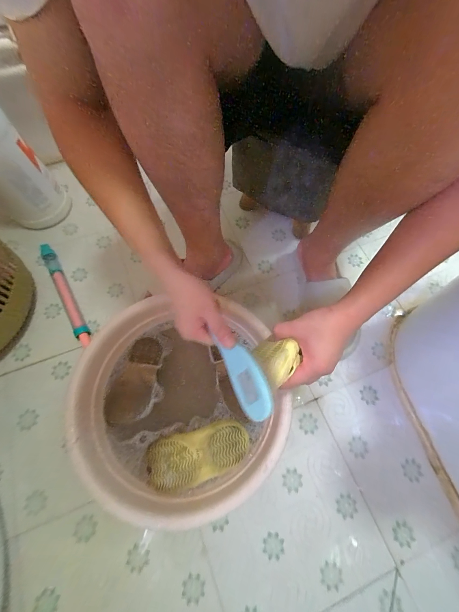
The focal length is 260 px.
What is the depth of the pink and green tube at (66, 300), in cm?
61.2
